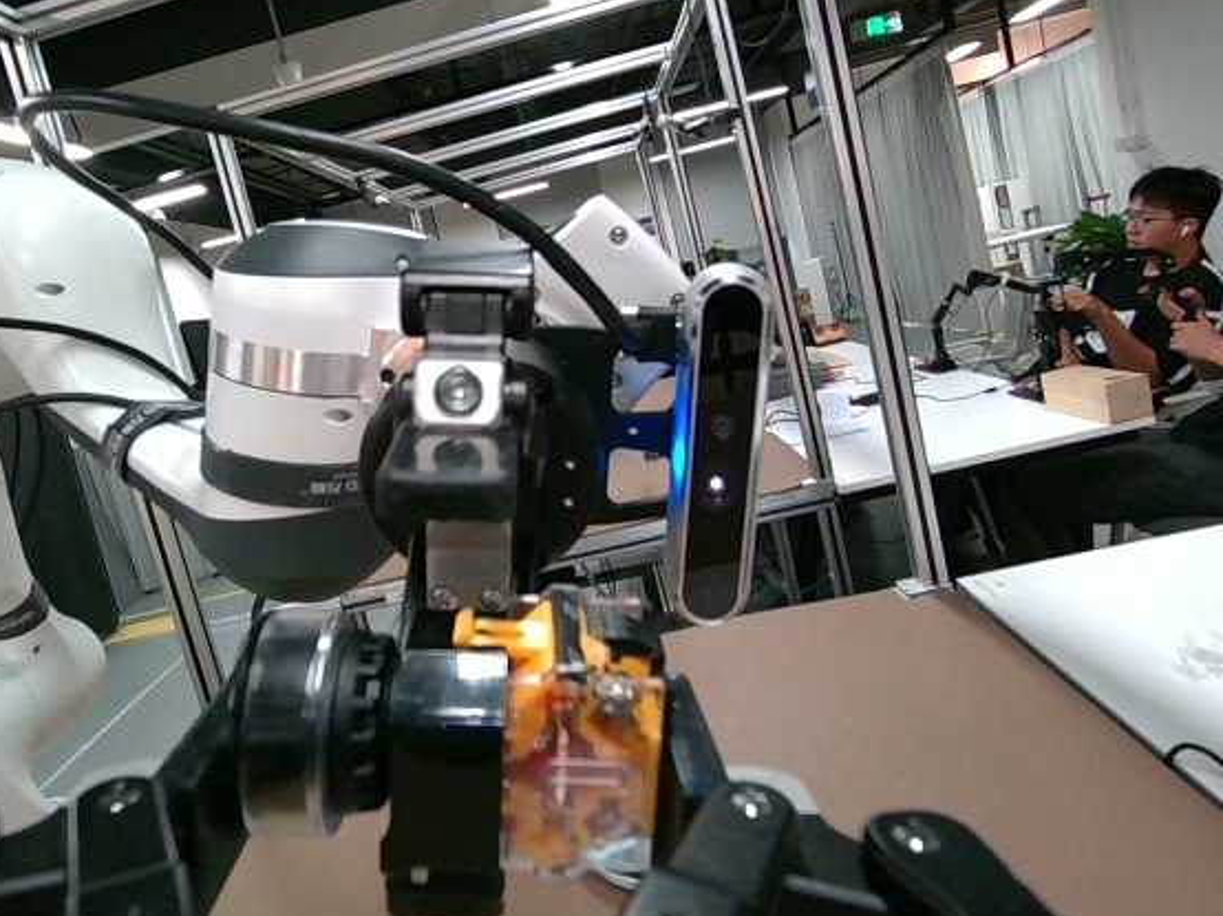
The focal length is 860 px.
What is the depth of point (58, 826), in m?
0.11
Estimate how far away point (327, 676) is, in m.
0.13
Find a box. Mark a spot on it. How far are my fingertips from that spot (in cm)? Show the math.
Where the fingertips would meet: at (465, 714), depth: about 16.4 cm
Box: at (1098, 393), depth: about 202.0 cm
Forward = object depth - fingertip depth = 202.0 - 16.4 = 185.6 cm
Right of the fingertips: about 138.5 cm
Down from the fingertips: about -8.1 cm
Distance = sqrt(forward^2 + right^2 + down^2) = sqrt(185.6^2 + 138.5^2 + (-8.1)^2) = 231.7 cm
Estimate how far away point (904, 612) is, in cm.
124.5
